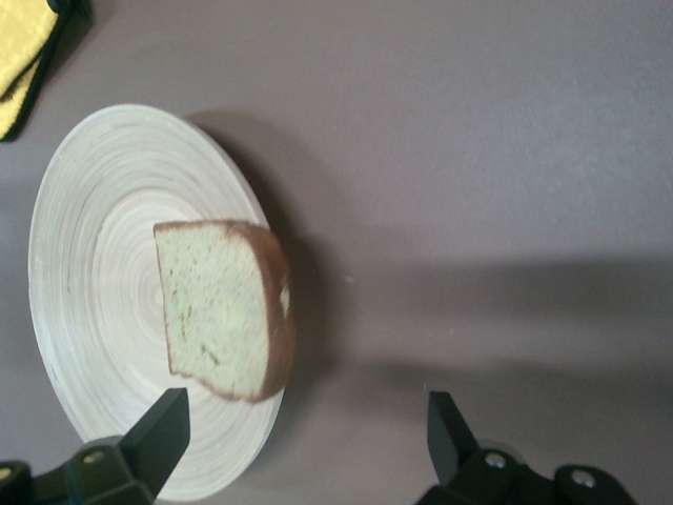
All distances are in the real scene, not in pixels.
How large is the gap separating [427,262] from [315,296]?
8.1 centimetres

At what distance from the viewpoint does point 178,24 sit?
317mm

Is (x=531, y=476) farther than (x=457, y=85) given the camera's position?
No

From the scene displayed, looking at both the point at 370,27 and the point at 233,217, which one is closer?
the point at 370,27

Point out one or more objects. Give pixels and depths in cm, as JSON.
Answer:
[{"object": "mitt", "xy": [22, 54], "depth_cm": 37.8}, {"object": "bread", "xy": [220, 309], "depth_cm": 24.9}]

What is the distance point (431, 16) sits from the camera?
8.75 inches

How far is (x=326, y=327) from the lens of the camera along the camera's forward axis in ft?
0.897

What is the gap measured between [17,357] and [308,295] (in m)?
0.446

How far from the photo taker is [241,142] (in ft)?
0.971

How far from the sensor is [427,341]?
239 mm

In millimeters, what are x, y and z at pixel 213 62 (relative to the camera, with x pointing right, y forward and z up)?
(-94, 302, 143)

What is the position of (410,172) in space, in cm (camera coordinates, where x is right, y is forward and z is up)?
(4.1, 23.6, 4.8)

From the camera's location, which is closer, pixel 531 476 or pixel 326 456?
pixel 531 476

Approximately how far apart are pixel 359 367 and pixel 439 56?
0.191 meters

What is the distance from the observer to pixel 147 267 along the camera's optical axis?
344 millimetres

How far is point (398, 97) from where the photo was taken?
0.236m

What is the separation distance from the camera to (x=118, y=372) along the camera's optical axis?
1.217 ft

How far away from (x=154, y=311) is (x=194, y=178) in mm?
129
